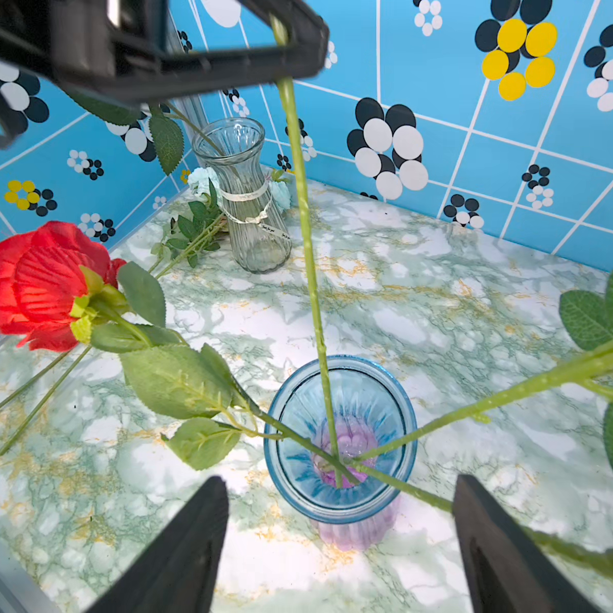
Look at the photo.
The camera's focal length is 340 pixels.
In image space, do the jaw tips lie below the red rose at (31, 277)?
Yes.

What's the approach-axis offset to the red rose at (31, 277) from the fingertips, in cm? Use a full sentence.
The gripper's remaining advance to be level with the red rose at (31, 277) is 10.7 cm.

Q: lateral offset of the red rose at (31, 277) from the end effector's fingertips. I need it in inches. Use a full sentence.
The lateral shift required before the jaws line up with the red rose at (31, 277) is 6.5 in left.

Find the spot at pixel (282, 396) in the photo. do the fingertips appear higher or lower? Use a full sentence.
The fingertips are lower in the photo.

